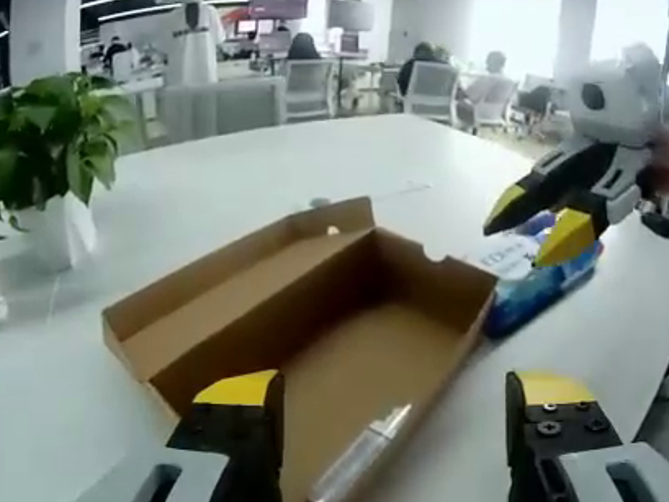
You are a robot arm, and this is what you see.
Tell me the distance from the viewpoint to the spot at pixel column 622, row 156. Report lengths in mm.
~185 millimetres
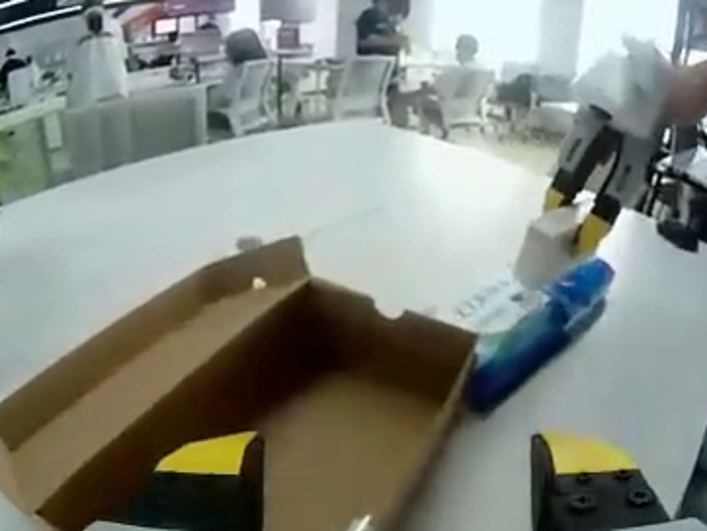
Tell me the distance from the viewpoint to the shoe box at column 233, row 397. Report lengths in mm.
~299 millimetres
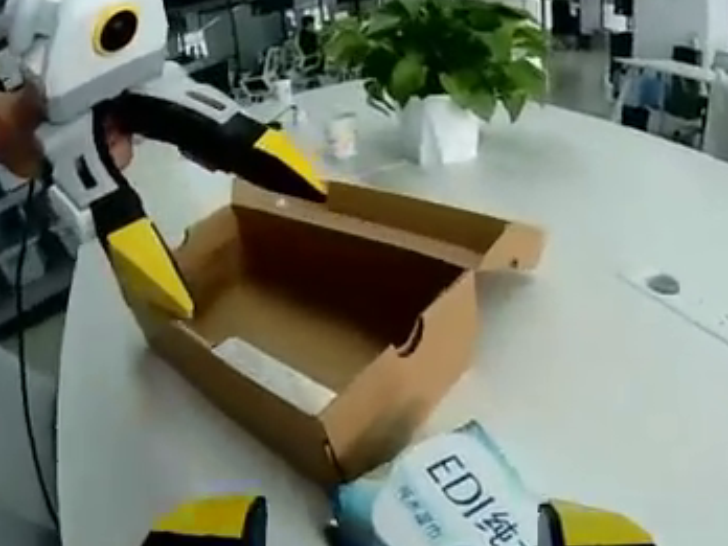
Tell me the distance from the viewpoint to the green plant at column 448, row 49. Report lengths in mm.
~601 millimetres
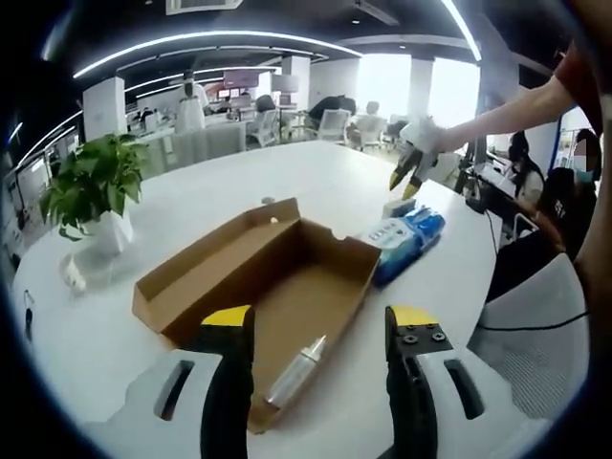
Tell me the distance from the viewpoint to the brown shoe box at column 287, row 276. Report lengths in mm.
~351 millimetres
